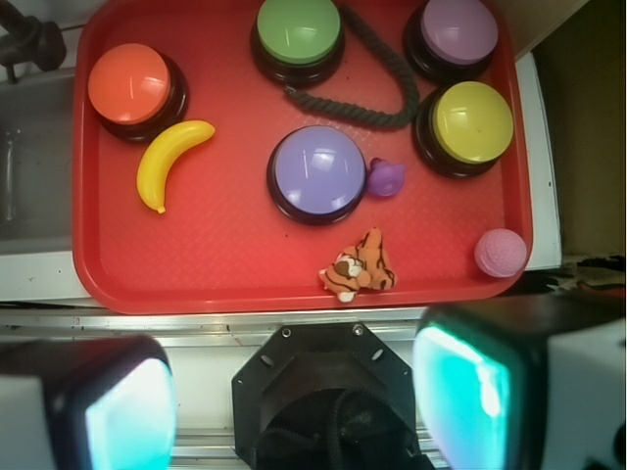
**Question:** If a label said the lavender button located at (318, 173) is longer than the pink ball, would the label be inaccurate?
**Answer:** no

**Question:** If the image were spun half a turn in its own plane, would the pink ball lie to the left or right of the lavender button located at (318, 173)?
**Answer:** left

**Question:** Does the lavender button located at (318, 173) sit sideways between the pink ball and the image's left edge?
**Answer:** yes

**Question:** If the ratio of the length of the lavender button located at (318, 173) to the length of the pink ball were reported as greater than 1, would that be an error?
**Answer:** no

